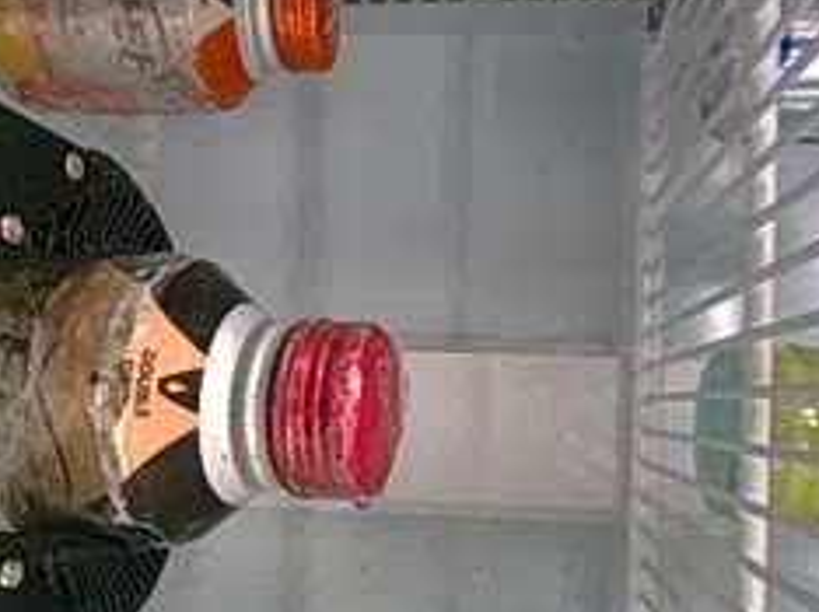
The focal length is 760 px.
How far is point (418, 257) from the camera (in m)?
0.435
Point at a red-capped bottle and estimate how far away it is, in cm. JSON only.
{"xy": [8, 396], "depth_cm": 14.9}
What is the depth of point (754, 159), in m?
0.235
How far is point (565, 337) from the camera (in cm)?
42.4
